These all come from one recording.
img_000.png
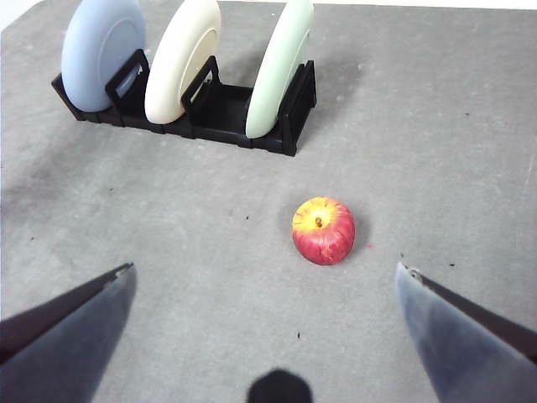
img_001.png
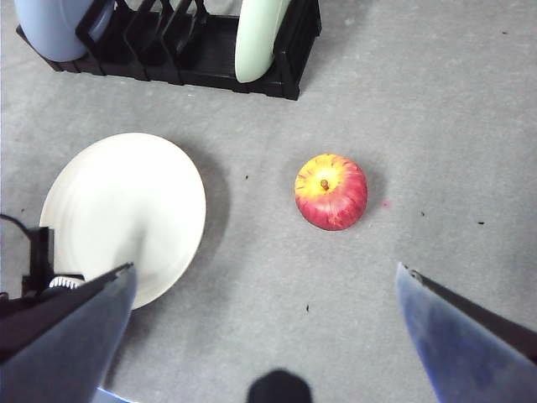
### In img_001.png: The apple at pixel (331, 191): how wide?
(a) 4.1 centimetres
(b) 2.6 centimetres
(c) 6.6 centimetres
c

